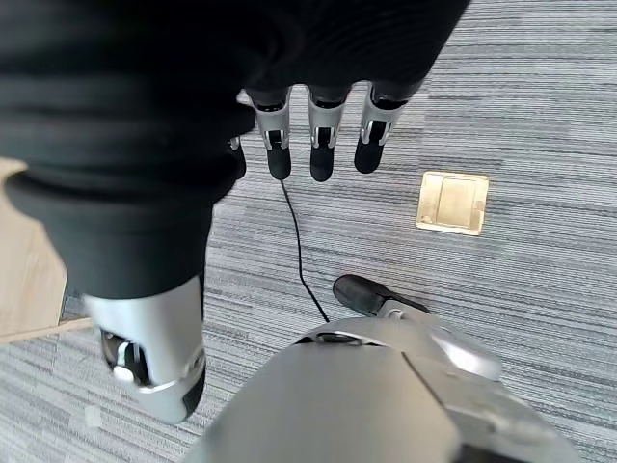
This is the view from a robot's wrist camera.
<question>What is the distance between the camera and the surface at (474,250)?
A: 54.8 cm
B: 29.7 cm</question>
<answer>A: 54.8 cm</answer>
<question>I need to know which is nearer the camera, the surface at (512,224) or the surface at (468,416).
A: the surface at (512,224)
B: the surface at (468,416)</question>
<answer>B: the surface at (468,416)</answer>
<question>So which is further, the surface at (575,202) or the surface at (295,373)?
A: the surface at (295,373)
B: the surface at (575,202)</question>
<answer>B: the surface at (575,202)</answer>
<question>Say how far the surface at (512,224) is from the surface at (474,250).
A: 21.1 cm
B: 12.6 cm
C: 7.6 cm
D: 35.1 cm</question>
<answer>C: 7.6 cm</answer>
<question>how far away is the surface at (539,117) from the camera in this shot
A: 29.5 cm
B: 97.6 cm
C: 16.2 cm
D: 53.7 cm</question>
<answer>D: 53.7 cm</answer>
